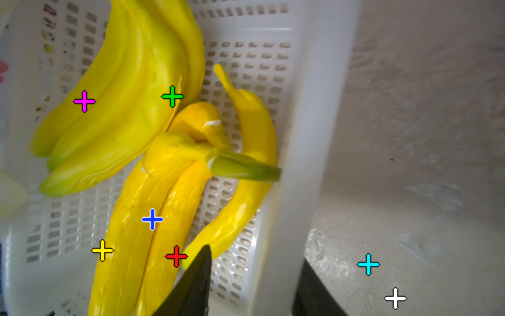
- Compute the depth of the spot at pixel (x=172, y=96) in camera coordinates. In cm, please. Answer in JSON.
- {"estimate_cm": 13}
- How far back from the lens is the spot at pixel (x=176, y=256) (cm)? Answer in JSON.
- {"estimate_cm": 15}
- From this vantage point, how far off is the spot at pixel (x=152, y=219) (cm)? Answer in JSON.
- {"estimate_cm": 15}
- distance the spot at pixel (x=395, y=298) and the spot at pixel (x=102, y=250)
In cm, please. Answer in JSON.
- {"estimate_cm": 24}
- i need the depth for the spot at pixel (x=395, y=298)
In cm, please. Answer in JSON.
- {"estimate_cm": 15}
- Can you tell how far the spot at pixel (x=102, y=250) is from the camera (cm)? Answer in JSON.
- {"estimate_cm": 14}
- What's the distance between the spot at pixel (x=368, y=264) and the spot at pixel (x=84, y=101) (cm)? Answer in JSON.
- {"estimate_cm": 28}
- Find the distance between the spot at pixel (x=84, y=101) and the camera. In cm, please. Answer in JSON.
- {"estimate_cm": 15}
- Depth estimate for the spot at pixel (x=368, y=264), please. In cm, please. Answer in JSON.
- {"estimate_cm": 15}
